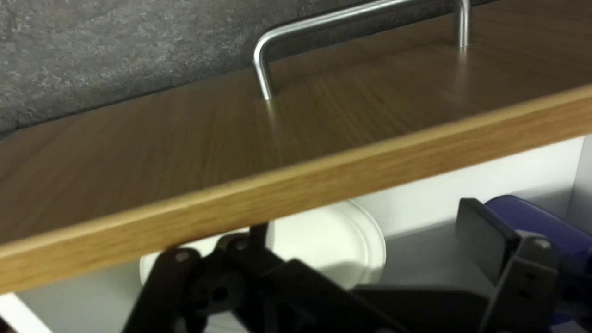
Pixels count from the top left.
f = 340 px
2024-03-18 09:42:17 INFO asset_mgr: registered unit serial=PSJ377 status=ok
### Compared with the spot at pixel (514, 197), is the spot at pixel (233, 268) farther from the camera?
No

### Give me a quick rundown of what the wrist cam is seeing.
The view shows a wood-grain front panel with a metal pull on it, tilted across the frame, and a light-coloured compartment below. Inside there's a pale round item that looks like a plate, plus a dark blue object off to the right. Black gripper parts cover much of the bottom edge.

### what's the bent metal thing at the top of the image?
a bar handle

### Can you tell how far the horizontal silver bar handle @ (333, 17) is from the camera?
Roughly 0.156 m

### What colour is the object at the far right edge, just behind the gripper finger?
dark blue

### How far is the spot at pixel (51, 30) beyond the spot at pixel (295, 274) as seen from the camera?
Roughly 0.725 m

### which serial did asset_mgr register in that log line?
The registered serial is PSJ377.

